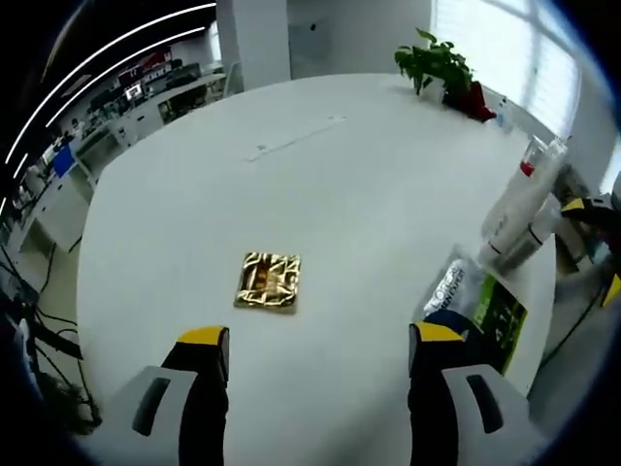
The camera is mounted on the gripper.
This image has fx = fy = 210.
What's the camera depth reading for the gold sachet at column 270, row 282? 20.2 centimeters
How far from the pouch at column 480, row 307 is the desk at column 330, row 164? 30.0 centimeters
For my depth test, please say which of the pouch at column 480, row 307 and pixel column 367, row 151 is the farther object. pixel column 367, row 151
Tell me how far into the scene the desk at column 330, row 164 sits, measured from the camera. 32.3 centimeters
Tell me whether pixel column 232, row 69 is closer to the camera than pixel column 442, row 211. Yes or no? no
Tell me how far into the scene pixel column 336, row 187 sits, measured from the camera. 28.8 centimeters
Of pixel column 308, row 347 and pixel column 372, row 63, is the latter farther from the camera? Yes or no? yes
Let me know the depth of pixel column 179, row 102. 201.4 centimeters
